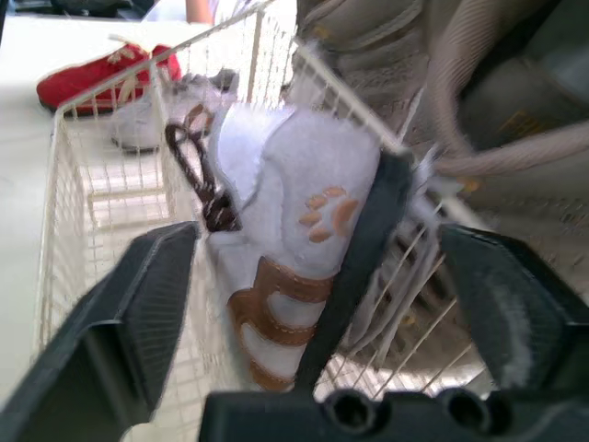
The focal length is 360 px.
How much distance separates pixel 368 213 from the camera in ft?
0.319

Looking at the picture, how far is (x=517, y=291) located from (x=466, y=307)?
0.016 metres

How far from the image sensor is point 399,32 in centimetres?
15.0

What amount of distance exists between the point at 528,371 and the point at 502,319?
11mm

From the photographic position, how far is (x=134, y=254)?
75 mm

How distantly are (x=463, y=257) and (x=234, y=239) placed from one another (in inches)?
2.38

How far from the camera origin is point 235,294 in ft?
0.333

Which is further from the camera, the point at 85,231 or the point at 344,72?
the point at 85,231

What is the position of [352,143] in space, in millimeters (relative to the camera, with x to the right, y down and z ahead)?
(15, -21, 97)

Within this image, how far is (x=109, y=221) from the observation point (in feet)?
1.022

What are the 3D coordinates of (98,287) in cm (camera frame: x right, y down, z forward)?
(-3.7, 1.3, 6.7)

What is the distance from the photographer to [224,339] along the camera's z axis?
109 millimetres

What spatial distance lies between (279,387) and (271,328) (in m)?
0.017

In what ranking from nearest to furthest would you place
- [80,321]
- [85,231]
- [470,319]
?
[80,321] < [470,319] < [85,231]

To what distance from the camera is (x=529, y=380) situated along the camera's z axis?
0.066 metres

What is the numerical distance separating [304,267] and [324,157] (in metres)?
0.029

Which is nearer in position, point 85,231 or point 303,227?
point 303,227

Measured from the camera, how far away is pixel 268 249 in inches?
3.79

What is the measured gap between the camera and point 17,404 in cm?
5.1

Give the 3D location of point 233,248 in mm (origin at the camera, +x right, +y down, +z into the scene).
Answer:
(-18, 8, 102)

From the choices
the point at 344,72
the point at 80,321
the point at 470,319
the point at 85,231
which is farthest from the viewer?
the point at 85,231

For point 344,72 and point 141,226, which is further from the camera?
point 141,226
